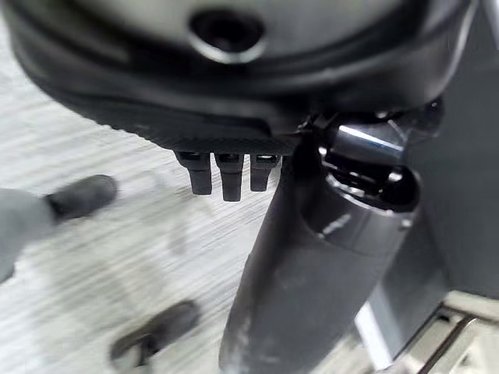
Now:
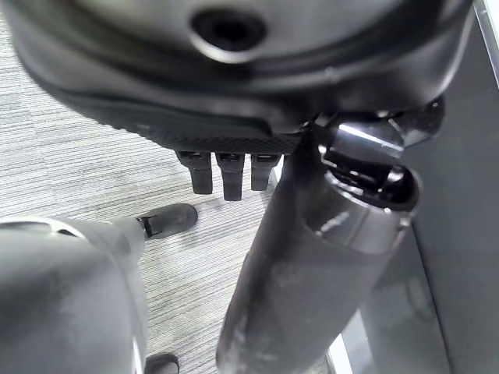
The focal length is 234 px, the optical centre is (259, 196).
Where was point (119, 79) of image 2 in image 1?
on the gripper
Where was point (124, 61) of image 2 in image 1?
on the gripper
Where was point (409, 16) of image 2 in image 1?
on the gripper
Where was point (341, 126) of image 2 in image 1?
moved
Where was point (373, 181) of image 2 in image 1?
on the gripper
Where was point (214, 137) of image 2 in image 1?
on the gripper
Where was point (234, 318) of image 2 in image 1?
on the gripper
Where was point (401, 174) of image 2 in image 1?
on the gripper
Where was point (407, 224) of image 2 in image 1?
on the gripper
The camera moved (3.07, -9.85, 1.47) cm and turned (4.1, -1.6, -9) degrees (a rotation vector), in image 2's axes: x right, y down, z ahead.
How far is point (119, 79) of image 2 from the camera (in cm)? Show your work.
In image 1: it moves with the camera, so can't triangulate
Estimated depth ≈ 5.3 cm
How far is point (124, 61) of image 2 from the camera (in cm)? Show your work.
In image 1: it moves with the camera, so can't triangulate
Estimated depth ≈ 5.0 cm
